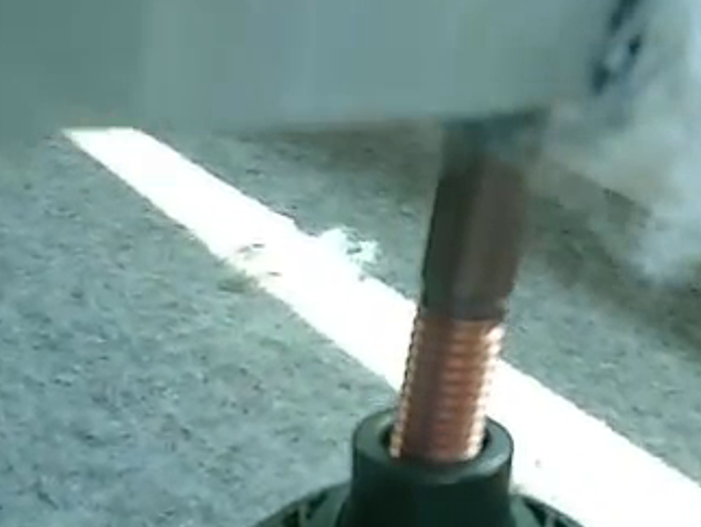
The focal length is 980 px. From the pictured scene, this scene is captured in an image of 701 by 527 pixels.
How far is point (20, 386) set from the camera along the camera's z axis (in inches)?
12.36

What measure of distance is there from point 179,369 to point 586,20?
0.267 meters

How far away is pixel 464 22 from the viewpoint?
0.219 ft

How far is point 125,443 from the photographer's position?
30.0cm

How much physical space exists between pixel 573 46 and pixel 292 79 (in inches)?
1.40

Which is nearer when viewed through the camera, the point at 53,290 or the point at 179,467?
the point at 179,467

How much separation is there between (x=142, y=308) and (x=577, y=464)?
16.1 centimetres

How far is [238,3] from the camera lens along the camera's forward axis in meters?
0.050

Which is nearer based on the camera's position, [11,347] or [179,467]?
[179,467]

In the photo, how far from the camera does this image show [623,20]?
8.7 centimetres

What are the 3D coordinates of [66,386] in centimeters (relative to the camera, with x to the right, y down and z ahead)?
(-8.7, 3.9, 31.7)

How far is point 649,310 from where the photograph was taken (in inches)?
16.35

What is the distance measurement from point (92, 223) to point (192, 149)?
0.082 m

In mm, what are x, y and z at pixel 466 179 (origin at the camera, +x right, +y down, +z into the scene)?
(11, -8, 95)

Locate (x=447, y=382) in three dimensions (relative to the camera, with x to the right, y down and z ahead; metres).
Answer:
(0.010, 0.012, 0.101)

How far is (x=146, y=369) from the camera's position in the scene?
0.330 metres

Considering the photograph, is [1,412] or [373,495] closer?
[373,495]

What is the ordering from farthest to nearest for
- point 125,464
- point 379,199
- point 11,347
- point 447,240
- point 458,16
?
1. point 379,199
2. point 11,347
3. point 125,464
4. point 447,240
5. point 458,16

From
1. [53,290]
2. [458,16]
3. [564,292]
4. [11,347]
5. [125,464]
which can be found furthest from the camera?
[564,292]

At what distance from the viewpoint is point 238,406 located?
32.1 cm

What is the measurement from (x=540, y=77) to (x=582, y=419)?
28.1 cm

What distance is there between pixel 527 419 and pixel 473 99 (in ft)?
0.916

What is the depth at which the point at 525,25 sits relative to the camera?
73 millimetres
